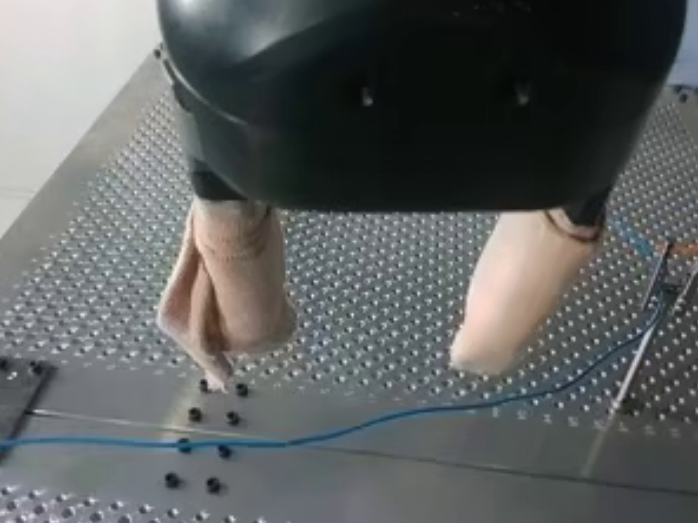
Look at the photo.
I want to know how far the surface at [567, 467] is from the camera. 536 millimetres
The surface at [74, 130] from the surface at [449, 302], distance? 1397 millimetres
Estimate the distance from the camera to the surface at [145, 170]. 832 millimetres
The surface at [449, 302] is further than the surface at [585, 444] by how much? 122 millimetres
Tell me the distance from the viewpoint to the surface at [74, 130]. 1780 millimetres
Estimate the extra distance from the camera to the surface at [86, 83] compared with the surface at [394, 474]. 1168 millimetres
